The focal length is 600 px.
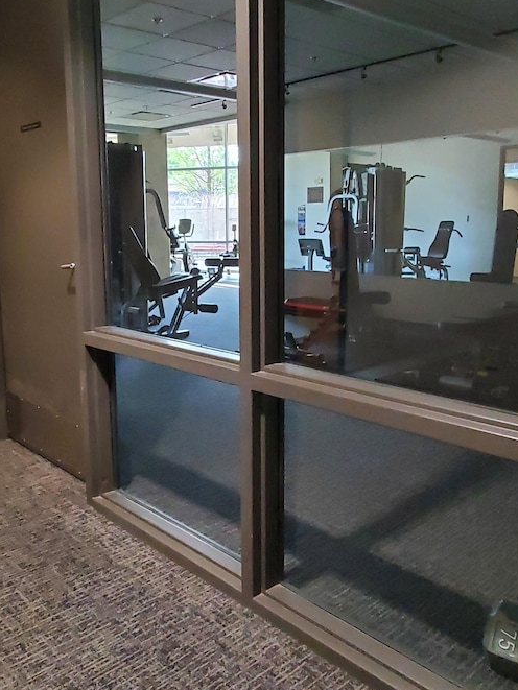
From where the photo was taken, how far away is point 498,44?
649 cm

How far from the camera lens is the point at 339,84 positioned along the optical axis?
7467 millimetres

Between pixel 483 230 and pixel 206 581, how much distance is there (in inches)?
232

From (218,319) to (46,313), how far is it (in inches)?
47.1

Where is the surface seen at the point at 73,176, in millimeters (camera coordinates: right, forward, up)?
(-833, 2653, 755)

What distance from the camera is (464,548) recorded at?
2590 millimetres

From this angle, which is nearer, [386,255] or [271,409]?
[271,409]

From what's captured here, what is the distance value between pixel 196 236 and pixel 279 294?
2.83 m

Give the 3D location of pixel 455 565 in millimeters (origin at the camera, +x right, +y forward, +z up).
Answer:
(783, 2460, -878)

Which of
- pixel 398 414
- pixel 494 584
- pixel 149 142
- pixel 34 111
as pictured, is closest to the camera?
pixel 398 414

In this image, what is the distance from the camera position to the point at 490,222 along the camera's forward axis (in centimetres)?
701

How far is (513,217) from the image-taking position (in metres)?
6.87

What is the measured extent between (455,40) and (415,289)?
2691 mm

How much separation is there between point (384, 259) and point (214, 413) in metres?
3.26

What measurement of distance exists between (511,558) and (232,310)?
5.03 feet

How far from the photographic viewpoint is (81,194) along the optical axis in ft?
8.71

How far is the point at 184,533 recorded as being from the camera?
2.53m

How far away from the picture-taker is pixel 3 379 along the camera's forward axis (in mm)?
3719

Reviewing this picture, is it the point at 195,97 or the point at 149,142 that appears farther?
the point at 195,97

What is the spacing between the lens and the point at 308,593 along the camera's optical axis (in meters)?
2.21

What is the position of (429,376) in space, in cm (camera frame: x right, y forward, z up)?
(123, 443, -23)

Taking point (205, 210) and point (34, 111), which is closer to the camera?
point (34, 111)

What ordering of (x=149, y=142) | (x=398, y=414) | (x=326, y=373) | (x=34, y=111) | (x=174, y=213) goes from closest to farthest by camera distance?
(x=398, y=414) < (x=326, y=373) < (x=34, y=111) < (x=149, y=142) < (x=174, y=213)
